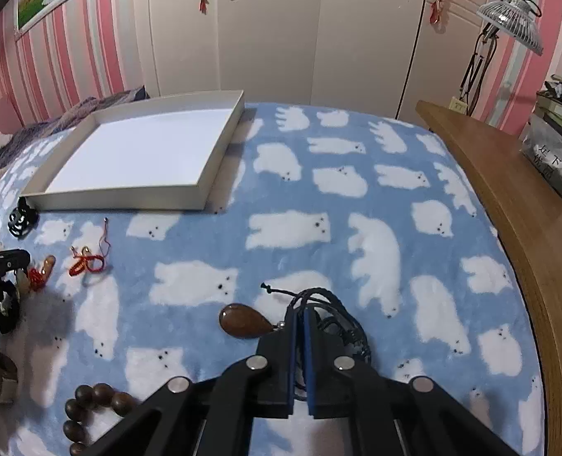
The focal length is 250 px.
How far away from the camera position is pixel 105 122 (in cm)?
39.4

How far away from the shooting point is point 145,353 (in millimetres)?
155

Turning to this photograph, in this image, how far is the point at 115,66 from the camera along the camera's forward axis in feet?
4.321

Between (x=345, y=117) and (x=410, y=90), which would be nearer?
(x=345, y=117)

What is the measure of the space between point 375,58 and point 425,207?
3.051 ft

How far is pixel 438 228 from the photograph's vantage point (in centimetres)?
23.4

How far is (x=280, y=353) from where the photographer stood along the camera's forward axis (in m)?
0.082

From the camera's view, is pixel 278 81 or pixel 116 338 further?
pixel 278 81

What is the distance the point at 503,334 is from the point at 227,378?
247 mm

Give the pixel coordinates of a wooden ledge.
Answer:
(525, 231)

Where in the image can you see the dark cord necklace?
[330,310]

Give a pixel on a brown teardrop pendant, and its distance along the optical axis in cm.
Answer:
[242, 320], 16.8 cm

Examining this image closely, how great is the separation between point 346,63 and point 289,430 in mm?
1148

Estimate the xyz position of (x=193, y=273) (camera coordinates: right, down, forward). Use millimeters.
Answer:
(-73, 37, 201)

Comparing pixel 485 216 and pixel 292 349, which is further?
pixel 485 216

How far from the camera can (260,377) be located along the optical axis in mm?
69

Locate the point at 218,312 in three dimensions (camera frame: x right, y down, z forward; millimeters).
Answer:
(-48, 63, 180)

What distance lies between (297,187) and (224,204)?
7.8 cm

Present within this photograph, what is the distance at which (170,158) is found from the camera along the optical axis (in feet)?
0.992

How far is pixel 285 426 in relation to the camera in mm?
127
